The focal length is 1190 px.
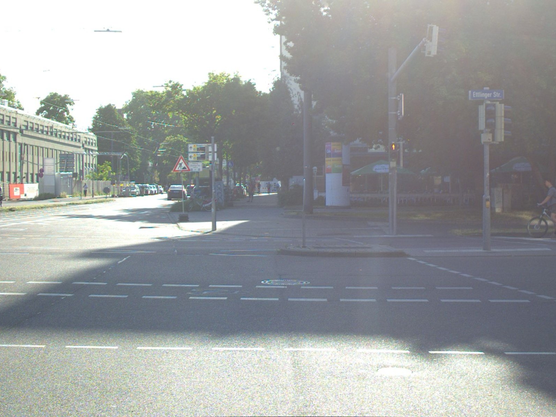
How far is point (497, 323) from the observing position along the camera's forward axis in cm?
1411

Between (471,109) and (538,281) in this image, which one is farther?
(471,109)

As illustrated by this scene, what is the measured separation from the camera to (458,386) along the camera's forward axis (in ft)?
31.3

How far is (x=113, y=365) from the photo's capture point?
10435 millimetres

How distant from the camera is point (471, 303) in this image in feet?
53.2

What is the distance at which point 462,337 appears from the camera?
12787mm

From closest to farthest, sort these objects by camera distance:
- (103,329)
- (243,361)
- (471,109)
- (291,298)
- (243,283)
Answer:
(243,361), (103,329), (291,298), (243,283), (471,109)

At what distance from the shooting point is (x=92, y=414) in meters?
8.23

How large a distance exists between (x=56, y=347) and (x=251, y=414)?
3.60 m

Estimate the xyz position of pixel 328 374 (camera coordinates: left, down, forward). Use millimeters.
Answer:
(-426, 1400, 10096)

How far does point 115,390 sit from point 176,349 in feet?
7.45

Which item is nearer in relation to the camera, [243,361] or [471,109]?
[243,361]

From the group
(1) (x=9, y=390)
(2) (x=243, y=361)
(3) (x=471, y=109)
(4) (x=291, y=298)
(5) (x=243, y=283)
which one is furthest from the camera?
(3) (x=471, y=109)

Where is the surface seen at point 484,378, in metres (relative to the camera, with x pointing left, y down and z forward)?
(-1.76, 1.44, 10.10)

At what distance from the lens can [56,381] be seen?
9.47 meters

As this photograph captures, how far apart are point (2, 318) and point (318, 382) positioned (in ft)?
17.7

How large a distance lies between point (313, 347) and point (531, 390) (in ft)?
9.07

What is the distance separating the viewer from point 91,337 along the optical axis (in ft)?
40.6

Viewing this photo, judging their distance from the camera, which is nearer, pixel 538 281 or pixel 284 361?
pixel 284 361

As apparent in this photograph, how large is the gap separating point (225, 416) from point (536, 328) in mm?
6443

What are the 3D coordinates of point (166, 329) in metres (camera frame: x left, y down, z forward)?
(1.21, 1.31, 12.97)

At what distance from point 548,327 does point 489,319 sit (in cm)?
97

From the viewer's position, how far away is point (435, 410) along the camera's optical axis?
8592 mm
